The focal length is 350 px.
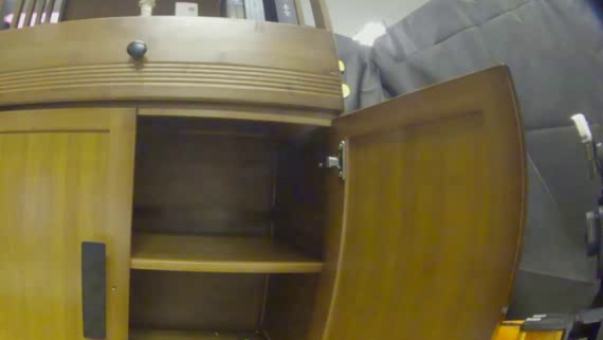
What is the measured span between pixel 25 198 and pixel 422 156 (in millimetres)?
508

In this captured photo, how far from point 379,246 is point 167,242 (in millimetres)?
413

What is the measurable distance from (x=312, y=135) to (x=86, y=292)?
0.466 meters

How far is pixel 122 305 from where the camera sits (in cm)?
37.9

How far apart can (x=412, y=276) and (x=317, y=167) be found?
11.57 inches

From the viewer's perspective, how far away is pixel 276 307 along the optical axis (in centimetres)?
72.1

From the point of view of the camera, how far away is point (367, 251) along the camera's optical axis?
41.4 cm

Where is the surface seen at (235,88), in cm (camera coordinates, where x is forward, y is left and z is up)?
(45.4, 8.5, 12.9)

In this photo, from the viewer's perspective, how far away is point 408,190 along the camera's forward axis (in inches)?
14.17

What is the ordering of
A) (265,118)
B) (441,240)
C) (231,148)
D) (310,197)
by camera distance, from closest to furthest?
(441,240) → (265,118) → (310,197) → (231,148)

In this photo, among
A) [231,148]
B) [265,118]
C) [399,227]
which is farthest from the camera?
[231,148]

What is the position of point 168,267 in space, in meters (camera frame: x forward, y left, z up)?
(0.429, 0.182, -0.158)

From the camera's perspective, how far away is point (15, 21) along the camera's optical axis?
1.488ft

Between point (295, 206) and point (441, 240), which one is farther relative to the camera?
point (295, 206)

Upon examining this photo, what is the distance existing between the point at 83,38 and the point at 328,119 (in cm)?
39.1

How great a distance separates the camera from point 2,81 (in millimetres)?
339

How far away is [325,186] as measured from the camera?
54.6 centimetres

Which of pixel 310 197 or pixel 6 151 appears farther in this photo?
pixel 310 197

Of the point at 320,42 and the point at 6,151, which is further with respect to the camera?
the point at 320,42

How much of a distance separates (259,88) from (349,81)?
39.91 inches

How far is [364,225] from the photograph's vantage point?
0.428 metres

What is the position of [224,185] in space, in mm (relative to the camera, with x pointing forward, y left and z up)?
(805, 187, -44)

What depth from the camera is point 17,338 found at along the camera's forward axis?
317 mm
